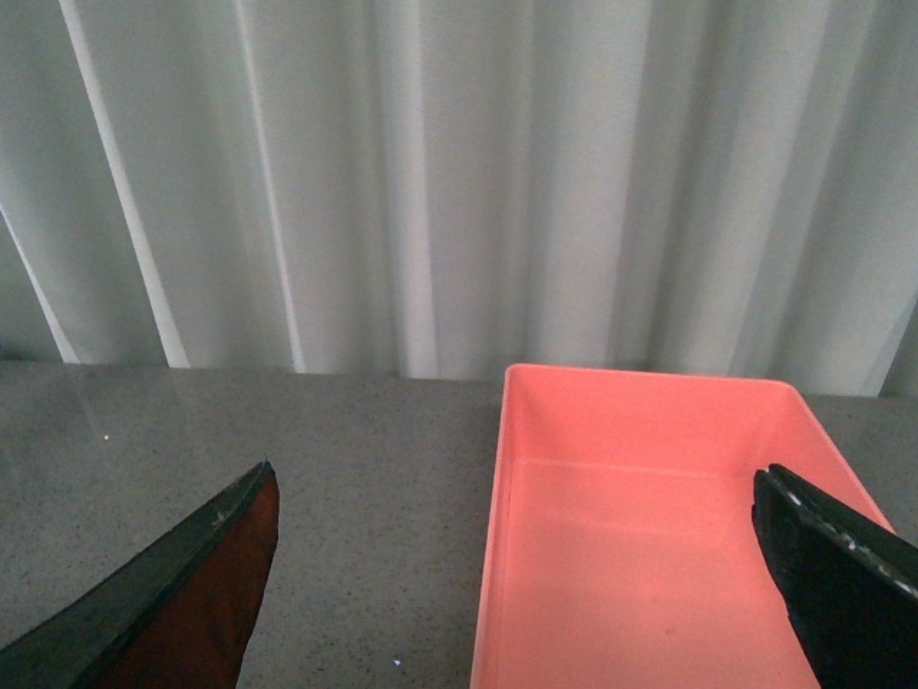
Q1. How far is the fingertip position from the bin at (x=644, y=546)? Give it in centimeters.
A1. 41 cm

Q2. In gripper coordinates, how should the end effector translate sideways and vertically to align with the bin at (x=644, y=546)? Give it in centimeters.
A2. right 14 cm; down 29 cm

